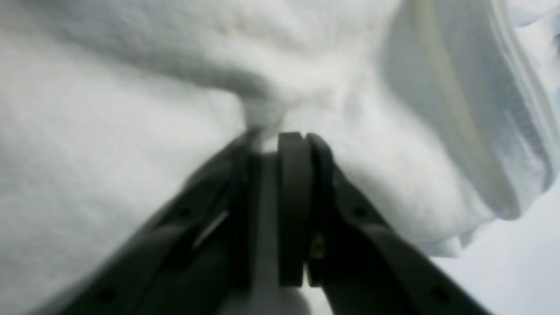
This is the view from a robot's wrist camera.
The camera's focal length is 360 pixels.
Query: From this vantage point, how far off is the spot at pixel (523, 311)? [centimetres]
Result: 19.3 centimetres
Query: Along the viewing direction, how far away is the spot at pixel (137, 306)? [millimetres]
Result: 56 millimetres
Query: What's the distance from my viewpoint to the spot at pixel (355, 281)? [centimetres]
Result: 7.7 centimetres
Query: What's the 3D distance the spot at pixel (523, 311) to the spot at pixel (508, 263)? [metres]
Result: 0.029 metres
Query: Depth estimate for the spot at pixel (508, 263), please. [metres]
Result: 0.193 metres
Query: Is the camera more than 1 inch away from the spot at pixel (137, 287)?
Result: Yes
